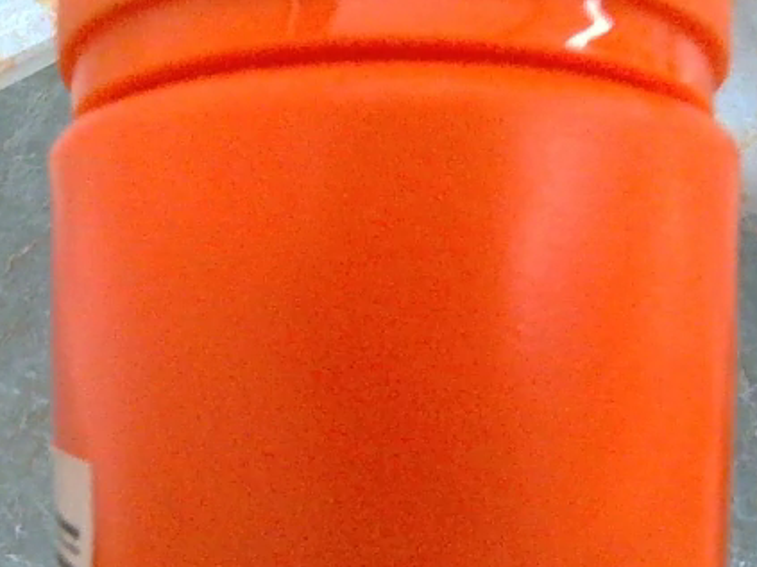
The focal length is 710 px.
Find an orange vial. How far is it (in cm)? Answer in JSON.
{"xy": [396, 179], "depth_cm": 4.6}
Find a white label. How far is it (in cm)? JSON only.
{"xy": [74, 471], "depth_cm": 5.6}
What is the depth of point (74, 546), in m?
0.057
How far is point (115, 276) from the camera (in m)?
0.052
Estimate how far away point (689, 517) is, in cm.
5.4
